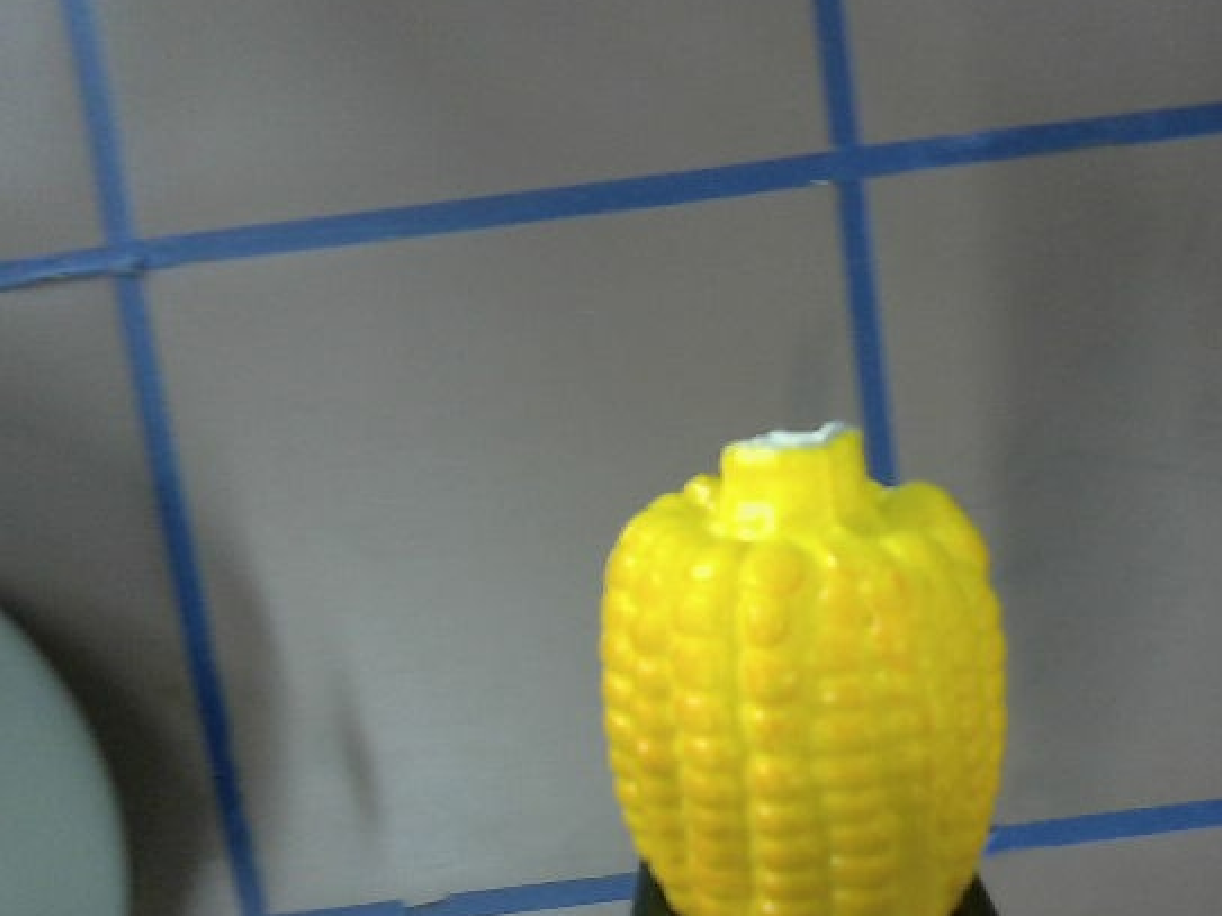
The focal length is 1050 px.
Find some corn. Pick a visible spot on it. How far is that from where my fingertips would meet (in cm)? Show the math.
Where the fingertips would meet: at (802, 906), depth ≈ 16.0 cm
Corn: at (802, 649), depth ≈ 11.0 cm
Forward = object depth - fingertip depth = 11.0 - 16.0 = -5.0 cm
Right of the fingertips ≈ -0.4 cm
Down from the fingertips ≈ -4.5 cm
Total distance = sqrt(forward^2 + right^2 + down^2) = sqrt((-5.0)^2 + (-0.4)^2 + (-4.5)^2) = 6.7 cm
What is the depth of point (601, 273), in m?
0.34
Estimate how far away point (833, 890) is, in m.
0.12
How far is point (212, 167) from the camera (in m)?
0.34
